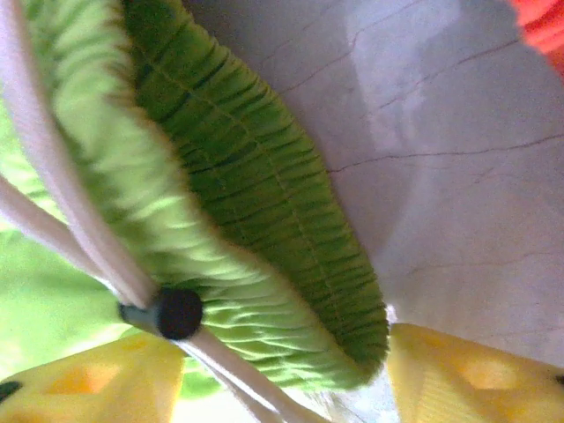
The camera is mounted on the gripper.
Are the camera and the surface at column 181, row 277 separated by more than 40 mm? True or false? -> true
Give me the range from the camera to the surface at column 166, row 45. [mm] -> About 81 mm from the camera.
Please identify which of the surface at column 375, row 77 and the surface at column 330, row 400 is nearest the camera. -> The surface at column 375, row 77, I think.
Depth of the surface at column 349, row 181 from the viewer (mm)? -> Close to 91 mm.
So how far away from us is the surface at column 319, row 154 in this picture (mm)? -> It's roughly 92 mm from the lens.
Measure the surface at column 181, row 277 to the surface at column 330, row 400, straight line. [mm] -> It comes to 78 mm.
